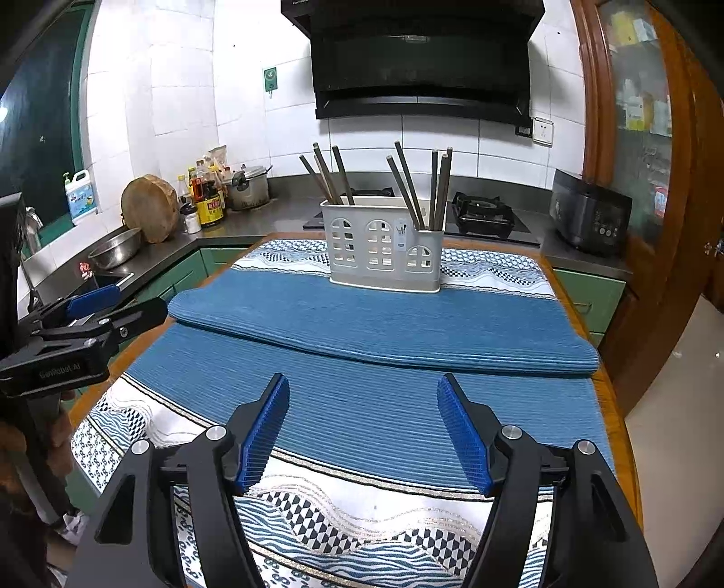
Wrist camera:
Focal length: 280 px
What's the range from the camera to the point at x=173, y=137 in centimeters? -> Approximately 88.4cm
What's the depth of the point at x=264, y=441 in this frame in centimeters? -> Approximately 8.2cm
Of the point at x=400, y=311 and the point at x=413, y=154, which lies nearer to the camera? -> The point at x=400, y=311
